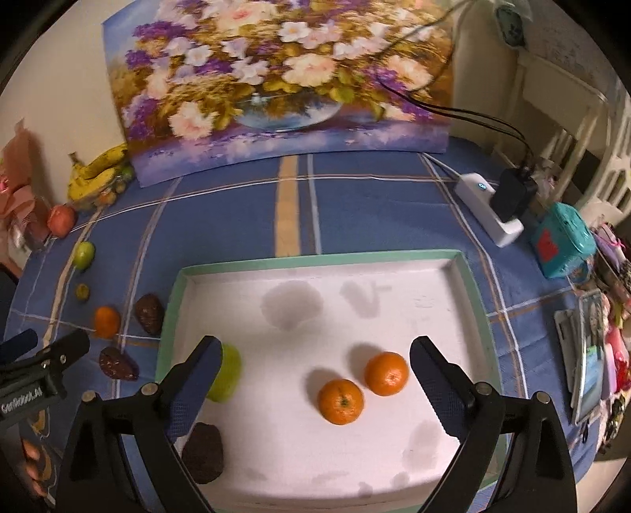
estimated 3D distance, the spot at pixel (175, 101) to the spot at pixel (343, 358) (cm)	42.8
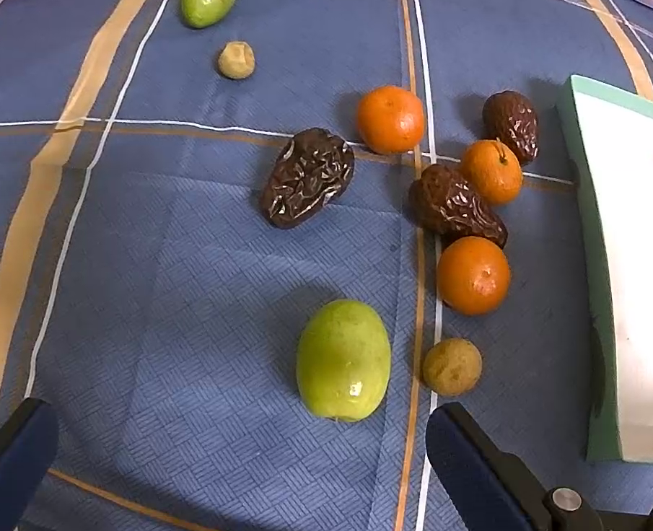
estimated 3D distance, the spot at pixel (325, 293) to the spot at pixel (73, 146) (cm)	18.2
